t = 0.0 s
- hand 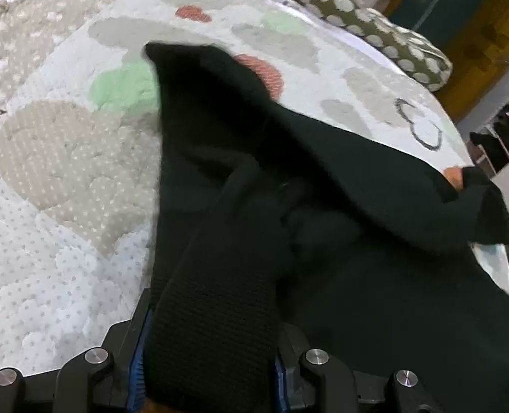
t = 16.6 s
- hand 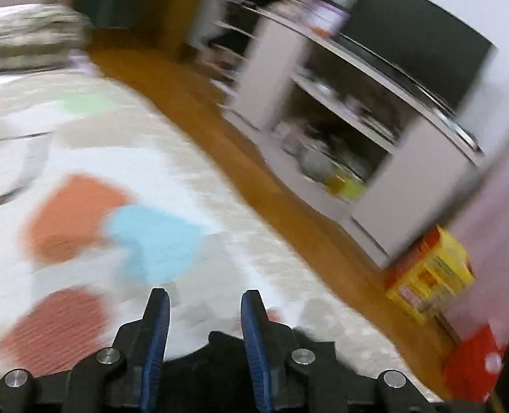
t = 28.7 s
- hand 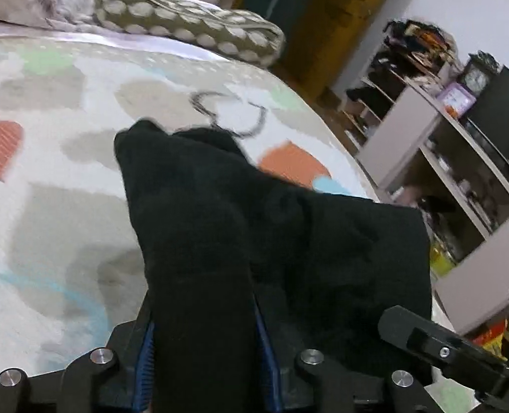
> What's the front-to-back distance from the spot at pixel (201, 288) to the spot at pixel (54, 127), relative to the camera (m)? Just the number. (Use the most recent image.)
0.160
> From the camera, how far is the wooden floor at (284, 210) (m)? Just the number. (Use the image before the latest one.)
1.393
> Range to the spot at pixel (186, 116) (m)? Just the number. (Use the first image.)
0.187
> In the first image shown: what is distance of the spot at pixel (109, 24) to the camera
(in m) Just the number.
0.253
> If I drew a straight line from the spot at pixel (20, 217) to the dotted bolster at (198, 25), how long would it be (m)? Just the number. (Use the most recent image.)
0.549
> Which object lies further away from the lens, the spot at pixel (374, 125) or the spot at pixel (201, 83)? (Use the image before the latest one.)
spot at pixel (201, 83)
